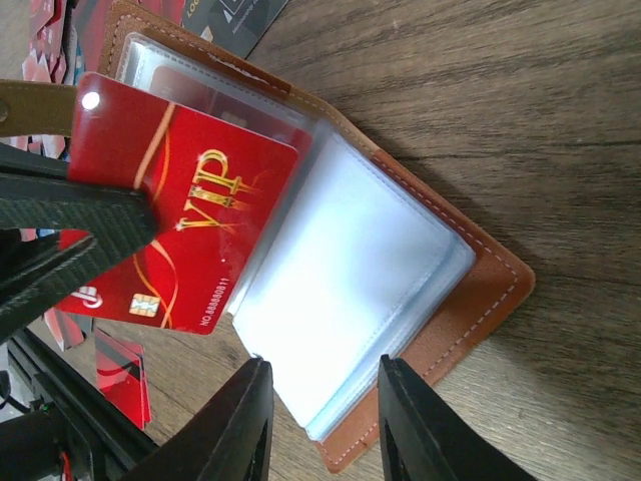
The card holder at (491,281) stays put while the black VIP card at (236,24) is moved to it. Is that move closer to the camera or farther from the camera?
closer

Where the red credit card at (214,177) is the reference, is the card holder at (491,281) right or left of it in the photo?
right

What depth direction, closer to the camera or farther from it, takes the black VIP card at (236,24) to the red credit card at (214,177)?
closer

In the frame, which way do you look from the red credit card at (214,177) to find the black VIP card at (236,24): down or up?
up

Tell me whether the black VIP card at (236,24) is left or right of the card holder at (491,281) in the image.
left

